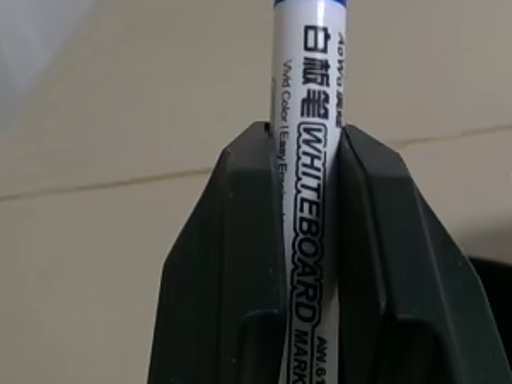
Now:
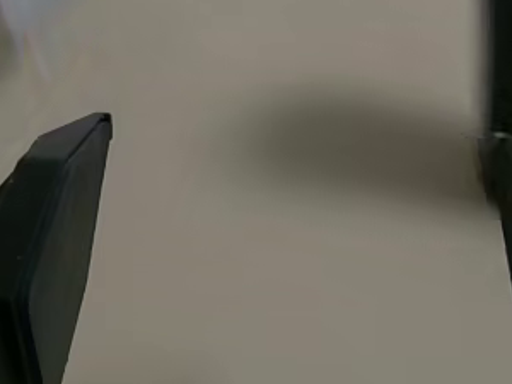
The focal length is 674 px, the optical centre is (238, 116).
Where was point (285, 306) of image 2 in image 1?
out of view
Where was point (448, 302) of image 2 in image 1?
out of view
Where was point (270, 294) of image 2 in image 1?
out of view
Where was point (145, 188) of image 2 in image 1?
out of view
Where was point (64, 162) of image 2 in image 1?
on the gripper
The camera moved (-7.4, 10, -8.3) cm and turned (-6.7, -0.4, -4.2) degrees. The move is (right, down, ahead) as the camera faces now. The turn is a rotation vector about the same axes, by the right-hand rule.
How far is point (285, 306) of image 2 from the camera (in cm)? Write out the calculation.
Match in image 1: out of view, so can't triangulate
Depth by eye ≈ 26.5 cm
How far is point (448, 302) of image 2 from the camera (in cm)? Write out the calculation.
Match in image 1: out of view, so can't triangulate
Depth by eye ≈ 25.3 cm
